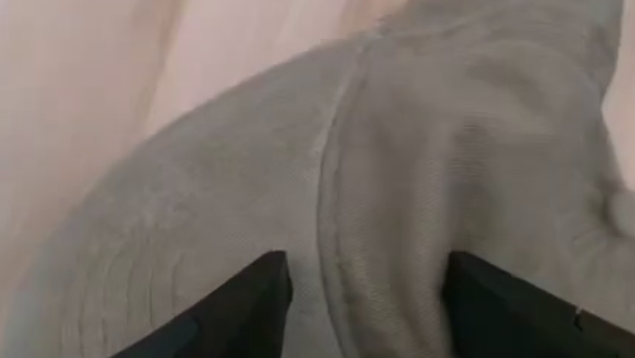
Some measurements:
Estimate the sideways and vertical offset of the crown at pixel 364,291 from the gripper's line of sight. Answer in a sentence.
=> The alignment correction needed for the crown at pixel 364,291 in the gripper's own frame is 0.1 cm left and 0.5 cm down.
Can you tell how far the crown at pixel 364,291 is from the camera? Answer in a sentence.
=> The distance between the lens and the crown at pixel 364,291 is 11.3 cm.
